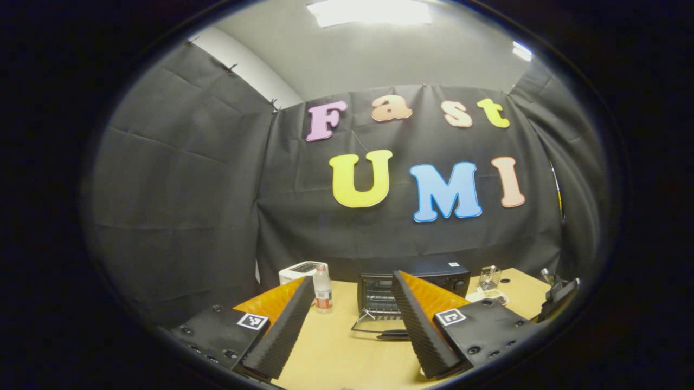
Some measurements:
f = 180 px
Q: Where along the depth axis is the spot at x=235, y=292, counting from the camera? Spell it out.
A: twenty-seven inches
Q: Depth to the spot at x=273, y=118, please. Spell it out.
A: forty-nine inches
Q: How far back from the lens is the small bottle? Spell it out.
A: twenty inches
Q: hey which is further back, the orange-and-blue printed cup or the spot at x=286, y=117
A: orange-and-blue printed cup not found
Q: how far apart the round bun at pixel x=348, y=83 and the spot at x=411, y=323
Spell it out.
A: not visible
